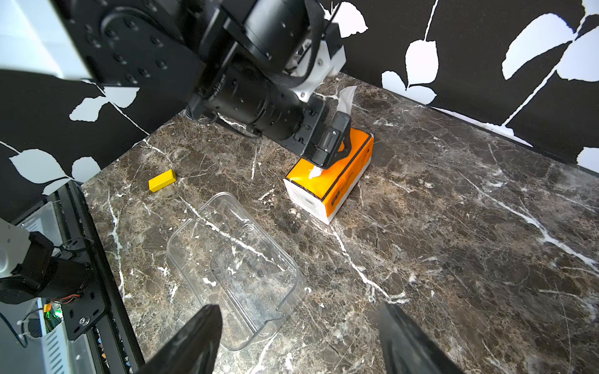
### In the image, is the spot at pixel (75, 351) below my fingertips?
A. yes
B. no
A

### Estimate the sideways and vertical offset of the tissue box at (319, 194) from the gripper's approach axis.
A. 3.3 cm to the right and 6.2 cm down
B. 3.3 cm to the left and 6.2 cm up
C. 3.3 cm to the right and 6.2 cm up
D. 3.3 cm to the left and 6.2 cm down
A

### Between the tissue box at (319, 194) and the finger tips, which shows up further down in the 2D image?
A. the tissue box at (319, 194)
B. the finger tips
B

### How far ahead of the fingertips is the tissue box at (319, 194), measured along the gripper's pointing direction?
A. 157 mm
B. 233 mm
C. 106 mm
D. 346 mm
B

